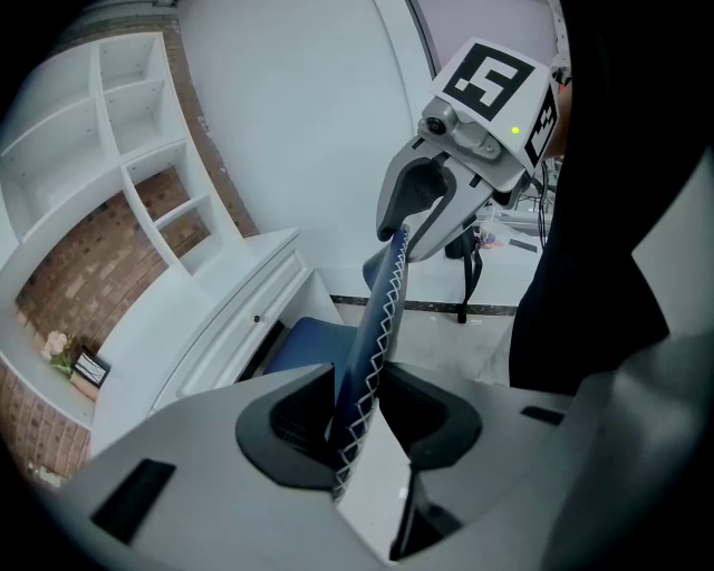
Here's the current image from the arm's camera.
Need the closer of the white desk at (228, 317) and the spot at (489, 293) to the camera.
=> white desk at (228, 317)
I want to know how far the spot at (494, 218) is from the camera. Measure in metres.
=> 0.697
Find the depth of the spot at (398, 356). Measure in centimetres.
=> 87.0
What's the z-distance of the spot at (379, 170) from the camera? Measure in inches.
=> 23.7
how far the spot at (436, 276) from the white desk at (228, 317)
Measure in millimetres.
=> 893
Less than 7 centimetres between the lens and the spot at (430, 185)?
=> No.
